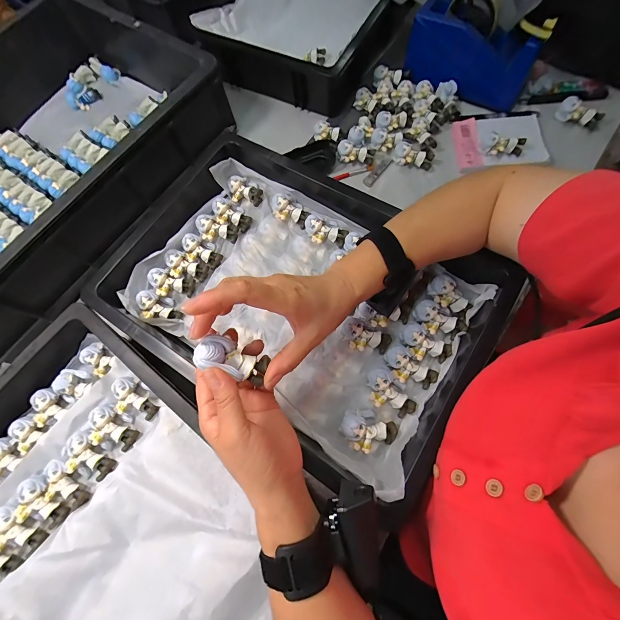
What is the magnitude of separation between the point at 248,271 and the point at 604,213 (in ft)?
1.227

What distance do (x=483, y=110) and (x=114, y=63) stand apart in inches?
27.19

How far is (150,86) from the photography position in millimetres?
575

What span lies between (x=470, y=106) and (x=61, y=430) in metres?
0.744

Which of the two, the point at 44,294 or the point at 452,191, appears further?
the point at 44,294

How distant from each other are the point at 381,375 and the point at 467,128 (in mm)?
421

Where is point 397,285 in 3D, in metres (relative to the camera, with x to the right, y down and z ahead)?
(0.090, -0.025, 0.308)

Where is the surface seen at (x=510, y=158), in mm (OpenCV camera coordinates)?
(302, -228, 449)

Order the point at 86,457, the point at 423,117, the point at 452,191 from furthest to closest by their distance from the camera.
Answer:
1. the point at 423,117
2. the point at 86,457
3. the point at 452,191

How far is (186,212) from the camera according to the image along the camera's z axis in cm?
46.5

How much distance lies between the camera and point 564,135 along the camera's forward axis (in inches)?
18.59

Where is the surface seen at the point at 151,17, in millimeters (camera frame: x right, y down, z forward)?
(-290, -538, 548)

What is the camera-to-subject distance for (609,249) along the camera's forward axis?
20.1cm

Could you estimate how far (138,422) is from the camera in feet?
1.228

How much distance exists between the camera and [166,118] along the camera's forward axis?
1.445ft

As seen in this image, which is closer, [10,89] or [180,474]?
[180,474]

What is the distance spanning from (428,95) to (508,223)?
32.4 cm

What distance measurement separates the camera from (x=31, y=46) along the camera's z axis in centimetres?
52.5

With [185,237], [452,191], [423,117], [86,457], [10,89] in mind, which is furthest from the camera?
[10,89]

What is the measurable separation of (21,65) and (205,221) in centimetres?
48.7

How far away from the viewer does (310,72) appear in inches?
18.32

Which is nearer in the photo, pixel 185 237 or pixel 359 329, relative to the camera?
pixel 359 329

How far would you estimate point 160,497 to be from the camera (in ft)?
1.028
